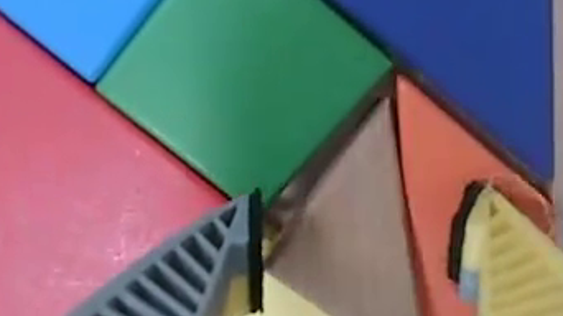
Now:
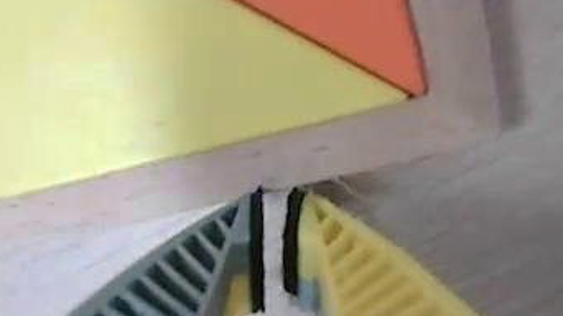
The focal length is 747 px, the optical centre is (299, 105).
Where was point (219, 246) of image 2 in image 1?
on the gripper
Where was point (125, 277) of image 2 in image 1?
on the gripper
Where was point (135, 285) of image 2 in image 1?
on the gripper
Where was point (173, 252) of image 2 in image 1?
on the gripper
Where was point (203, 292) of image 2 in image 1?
on the gripper
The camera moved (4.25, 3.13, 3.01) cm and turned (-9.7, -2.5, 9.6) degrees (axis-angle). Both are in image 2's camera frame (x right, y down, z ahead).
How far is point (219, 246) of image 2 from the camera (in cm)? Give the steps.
Same point in image 1: it moves with the camera, so can't triangulate
Estimated depth ≈ 11.2 cm
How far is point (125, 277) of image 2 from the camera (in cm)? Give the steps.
Same point in image 1: it moves with the camera, so can't triangulate
Estimated depth ≈ 10.1 cm
